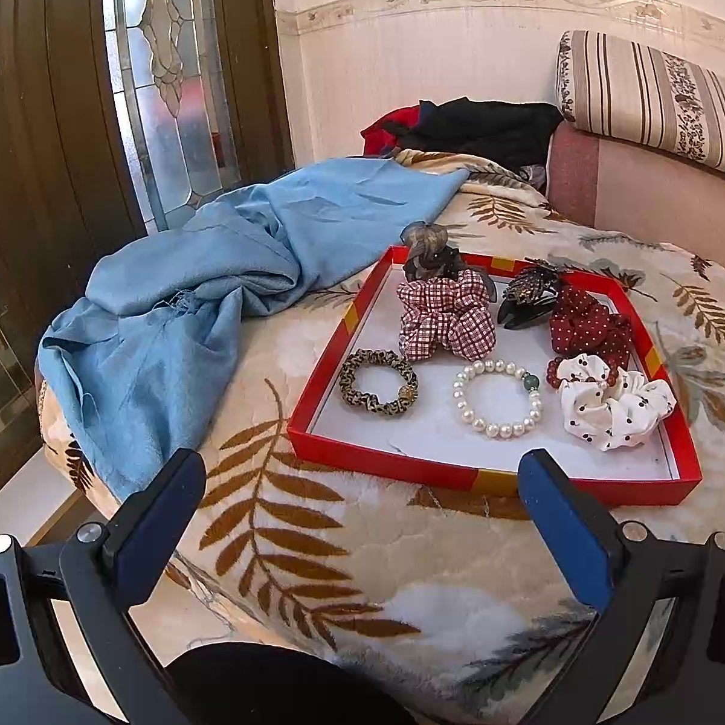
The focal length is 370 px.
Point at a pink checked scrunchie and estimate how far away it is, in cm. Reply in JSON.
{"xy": [447, 314], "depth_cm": 27.9}
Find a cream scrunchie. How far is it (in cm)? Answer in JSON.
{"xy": [618, 415], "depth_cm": 19.3}
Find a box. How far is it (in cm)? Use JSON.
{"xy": [424, 445], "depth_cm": 22.6}
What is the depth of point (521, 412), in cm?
23.7
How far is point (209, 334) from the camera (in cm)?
29.3
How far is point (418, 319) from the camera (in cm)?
29.5
